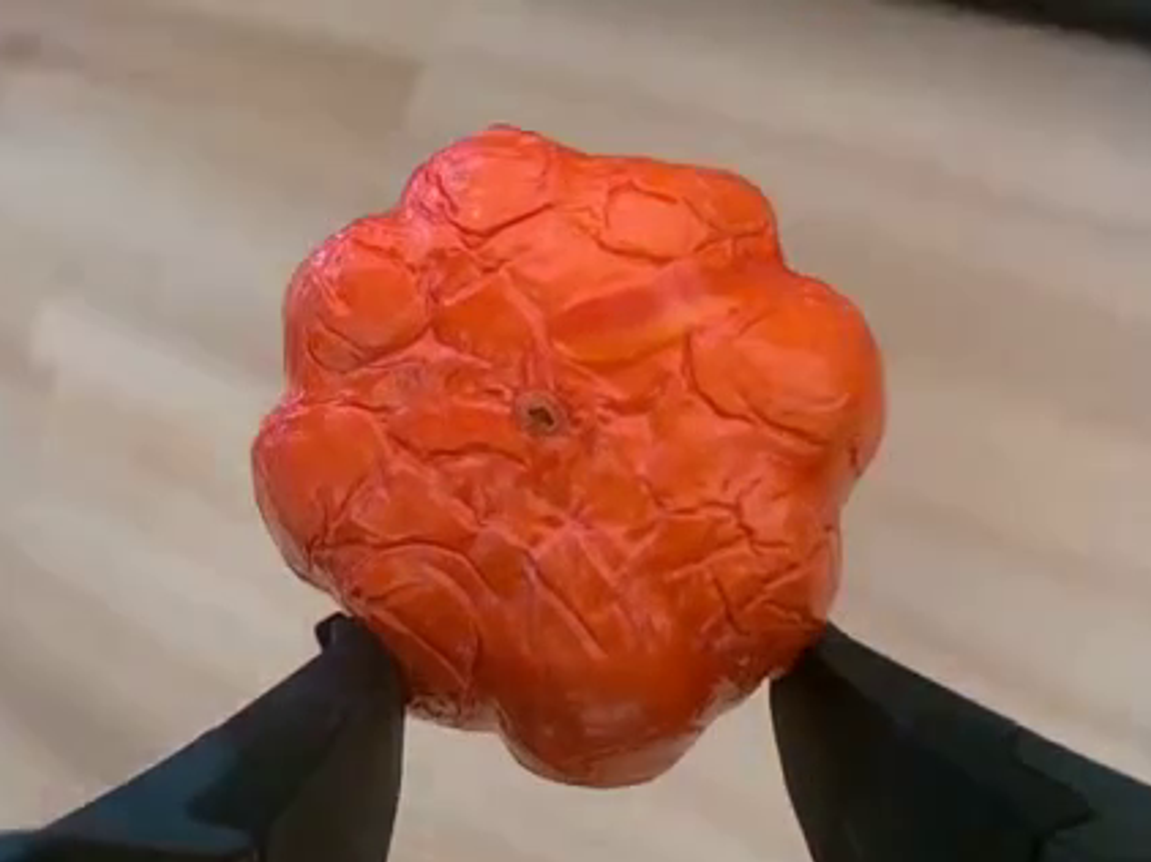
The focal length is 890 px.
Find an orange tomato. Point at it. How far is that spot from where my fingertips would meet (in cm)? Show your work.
Where the fingertips would meet: pixel (601, 650), depth ≈ 10.9 cm
Orange tomato: pixel (565, 446), depth ≈ 9.1 cm
Forward = object depth - fingertip depth = 9.1 - 10.9 = -1.8 cm
Right of the fingertips ≈ -0.5 cm
Down from the fingertips ≈ -2.4 cm
Total distance = sqrt(forward^2 + right^2 + down^2) = sqrt((-1.8)^2 + (-0.5)^2 + (-2.4)^2) = 3.0 cm
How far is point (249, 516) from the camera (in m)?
0.251
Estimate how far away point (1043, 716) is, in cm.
18.5
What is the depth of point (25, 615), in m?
0.281
